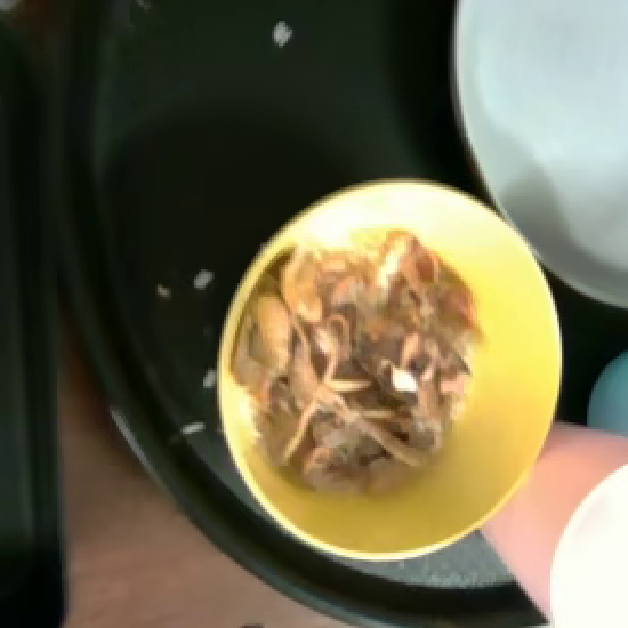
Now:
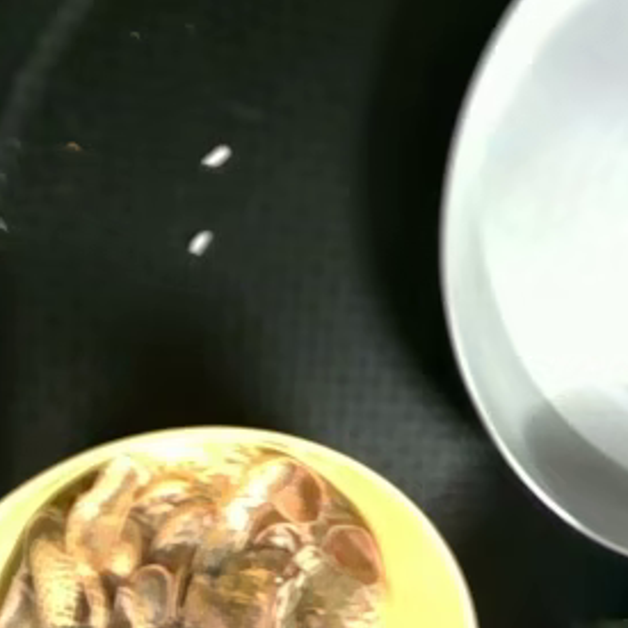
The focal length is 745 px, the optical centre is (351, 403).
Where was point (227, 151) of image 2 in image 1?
out of view
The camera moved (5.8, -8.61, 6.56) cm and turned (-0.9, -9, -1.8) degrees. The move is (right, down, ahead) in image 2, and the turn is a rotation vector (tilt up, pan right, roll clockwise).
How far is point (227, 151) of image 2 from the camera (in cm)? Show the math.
Match in image 1: out of view, so can't triangulate
Depth by eye: about 17.9 cm
